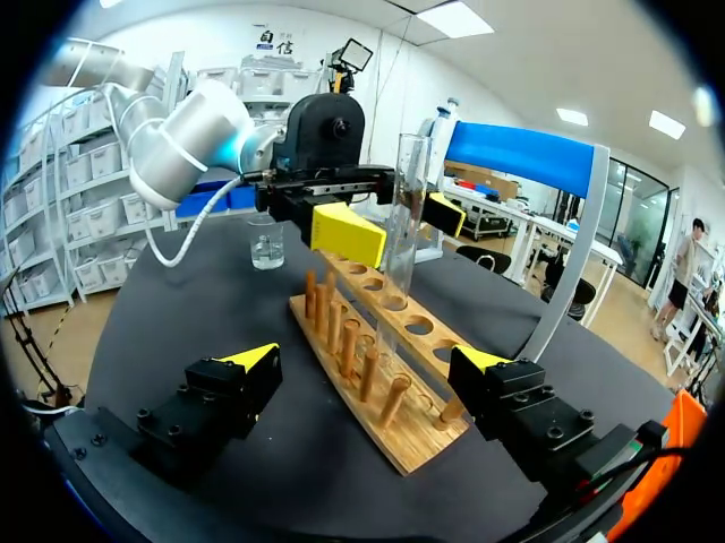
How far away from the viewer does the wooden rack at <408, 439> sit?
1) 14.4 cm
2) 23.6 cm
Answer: 1
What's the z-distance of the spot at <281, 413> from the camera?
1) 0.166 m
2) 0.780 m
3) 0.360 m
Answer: 1
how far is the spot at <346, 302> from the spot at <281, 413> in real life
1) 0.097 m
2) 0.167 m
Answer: 2
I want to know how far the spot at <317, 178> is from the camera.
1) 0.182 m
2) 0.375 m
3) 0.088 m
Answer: 1
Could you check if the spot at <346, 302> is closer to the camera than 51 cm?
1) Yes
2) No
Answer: 1
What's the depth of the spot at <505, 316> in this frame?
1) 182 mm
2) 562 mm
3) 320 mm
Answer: 3
